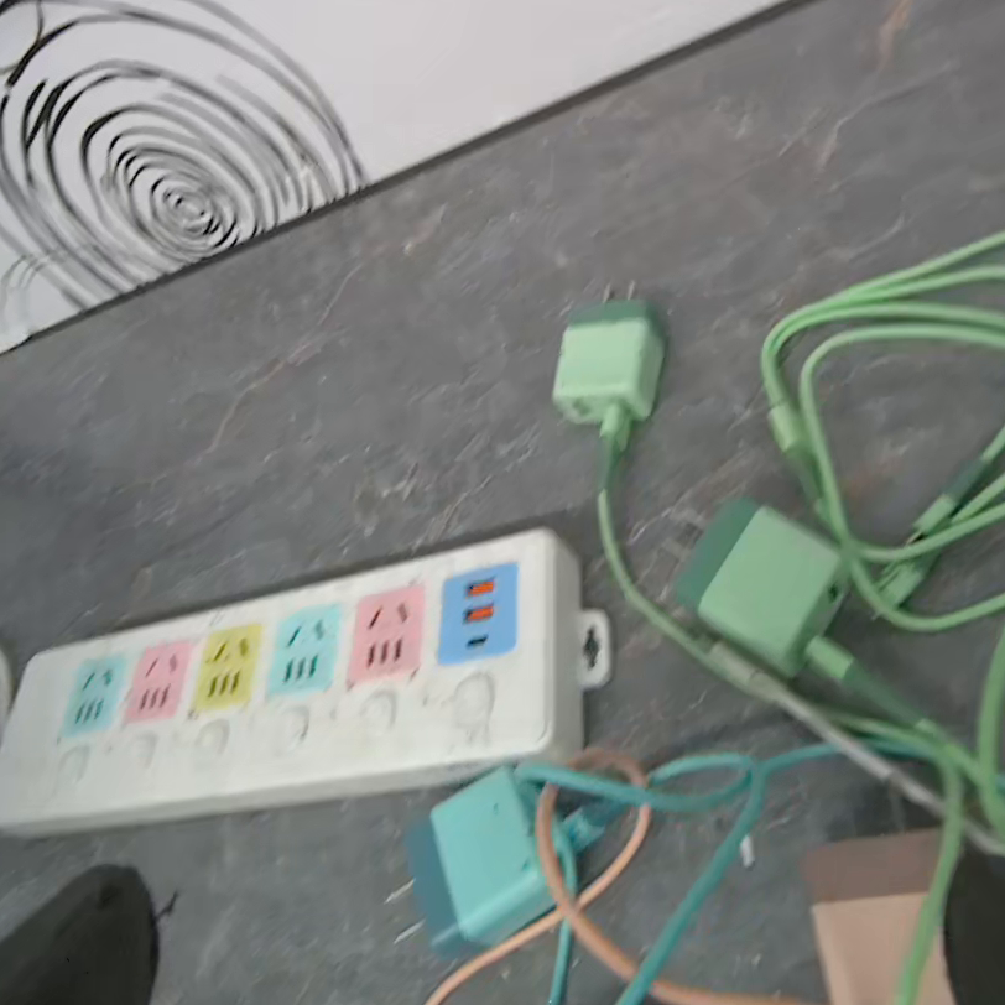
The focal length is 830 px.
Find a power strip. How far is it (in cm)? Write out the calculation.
Pixel: (402, 675)
Edges: (267, 595), (307, 801)
Size in the image = √((307 - 267)² + (801 - 595)²) = 210 px
Physical size ≈ 8.7 cm
Distance = focal length × physical size / size in the image = 830 × 8.7 / 210 = 34.4 cm
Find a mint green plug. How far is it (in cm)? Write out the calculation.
Pixel: (758, 588)
Edges: (698, 543), (828, 623)
Size in the image = √((828 - 698)² + (623 - 543)²) = 153 px
Physical size ≈ 4.8 cm
Distance = focal length × physical size / size in the image = 830 × 4.8 / 153 = 26.0 cm
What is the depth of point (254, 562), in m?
0.432
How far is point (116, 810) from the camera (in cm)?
35.4
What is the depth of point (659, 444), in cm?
35.2
